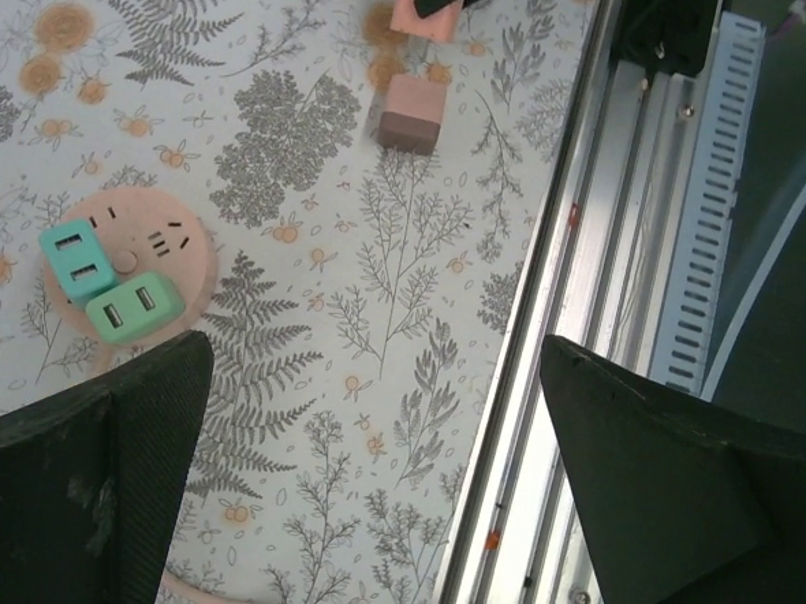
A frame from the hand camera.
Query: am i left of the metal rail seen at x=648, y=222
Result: yes
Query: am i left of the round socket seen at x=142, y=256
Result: no
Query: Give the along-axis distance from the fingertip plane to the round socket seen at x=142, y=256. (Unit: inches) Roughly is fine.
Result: About 6 in, forward only.
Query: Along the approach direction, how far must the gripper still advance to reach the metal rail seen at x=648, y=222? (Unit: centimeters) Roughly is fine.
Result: Still 20 cm.
